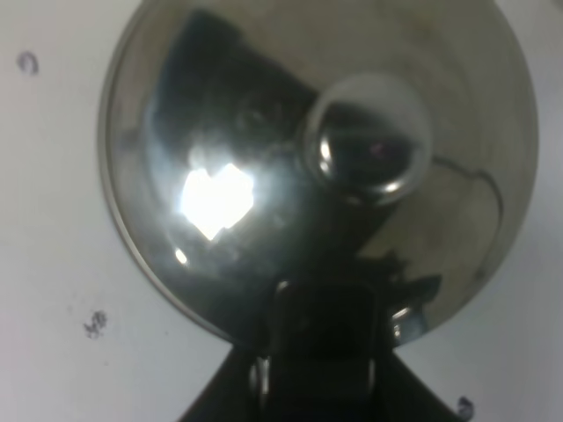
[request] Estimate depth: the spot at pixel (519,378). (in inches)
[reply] It's 10.0 inches away.
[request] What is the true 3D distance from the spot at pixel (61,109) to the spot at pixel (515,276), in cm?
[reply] Estimated: 22.0 centimeters.
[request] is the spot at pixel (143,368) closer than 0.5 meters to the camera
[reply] Yep.
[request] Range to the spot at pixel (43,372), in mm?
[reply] 206 millimeters or so.
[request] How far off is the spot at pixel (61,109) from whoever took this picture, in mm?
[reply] About 219 millimeters.
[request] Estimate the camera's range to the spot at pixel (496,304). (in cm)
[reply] It's about 25.5 centimeters away.
